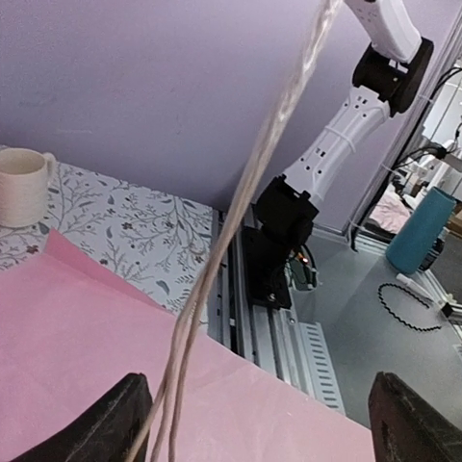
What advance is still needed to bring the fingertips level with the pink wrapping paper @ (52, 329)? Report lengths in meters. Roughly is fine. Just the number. 0.15
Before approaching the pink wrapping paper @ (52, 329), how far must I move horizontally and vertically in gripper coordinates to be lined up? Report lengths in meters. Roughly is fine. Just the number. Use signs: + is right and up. -0.22, -0.14
